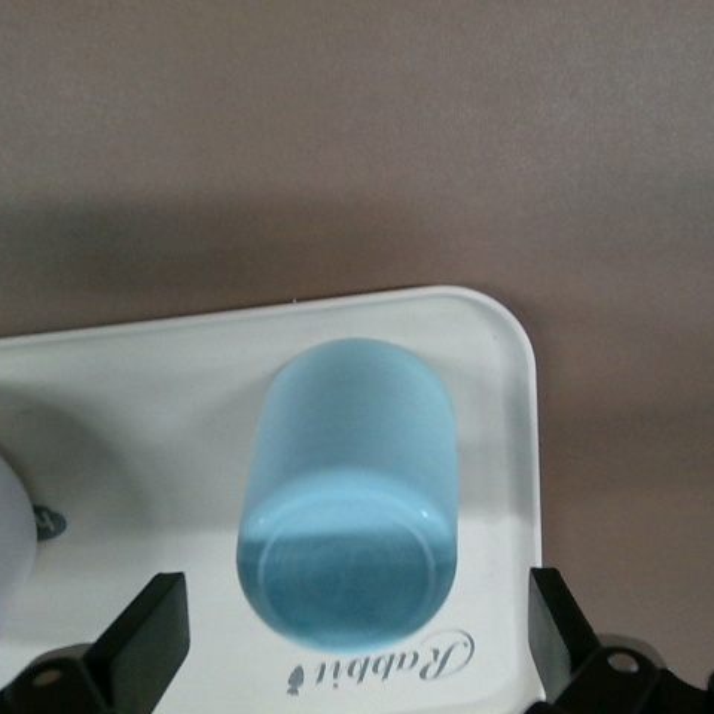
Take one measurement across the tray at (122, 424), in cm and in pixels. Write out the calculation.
Real size ≈ 19.8 cm
Edge pixels: (40, 504), (537, 499)
Size in the image = sqrt((537 - 40)^2 + (504 - 499)^2) = 497 px
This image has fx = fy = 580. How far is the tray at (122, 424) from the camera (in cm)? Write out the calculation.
Depth = focal length * real size / size in the image = 580 * 19.8 / 497 = 23.1 cm
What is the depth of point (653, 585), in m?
0.256
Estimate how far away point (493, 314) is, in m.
0.210
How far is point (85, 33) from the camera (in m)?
0.177
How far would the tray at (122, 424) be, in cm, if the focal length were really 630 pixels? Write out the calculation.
Depth = focal length * real size / size in the image = 630 * 19.8 / 497 = 25.1 cm
